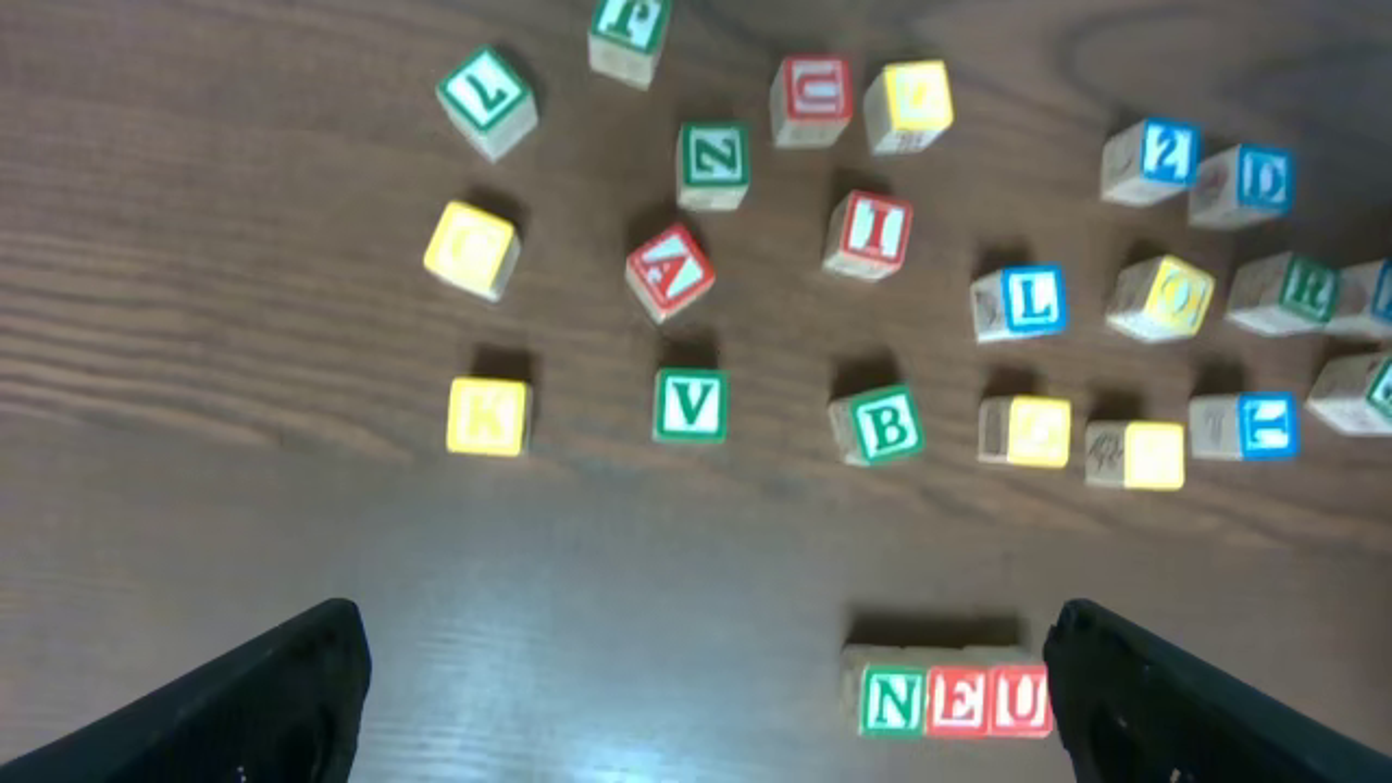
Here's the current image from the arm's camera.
I'm wondering whether the wooden block at (910, 96) is less wide than 0.85 inches. Reply YES or NO. -> NO
From where this photo was taken, how far away is the green-faced cube at (712, 142), in inches? Leave out the unit. -> 12.3
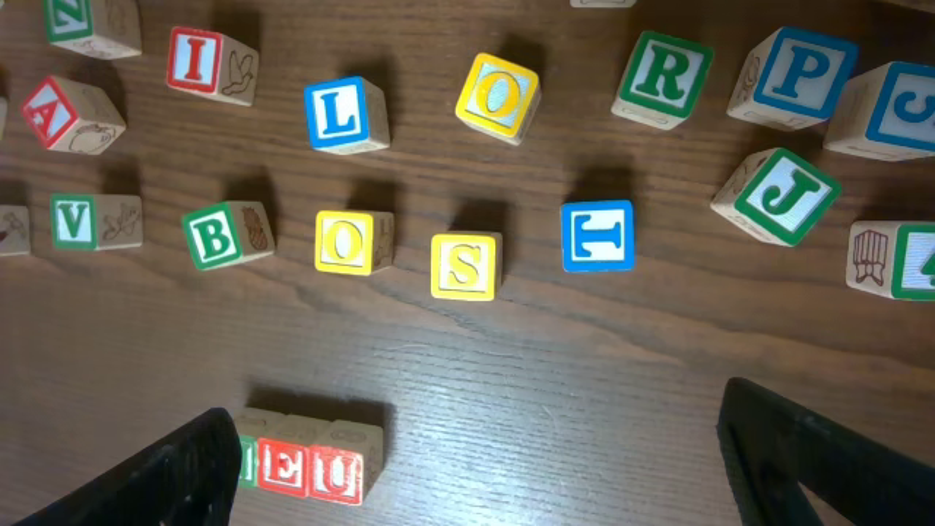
I'm wondering whether the wooden cube at (69, 111) is less wide than 3 inches. Reply YES or NO. -> YES
From where this photo was taken, how far away is the wooden cube at (69, 111), in inches? Leave out the unit. -> 10.0
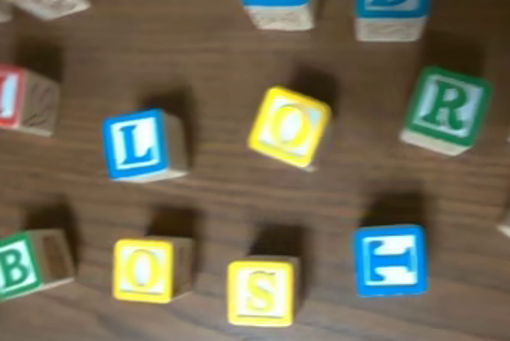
From where this photo was taken, how far away is the wooden cube at (15, 96), in inches? Leave out the unit. -> 9.7
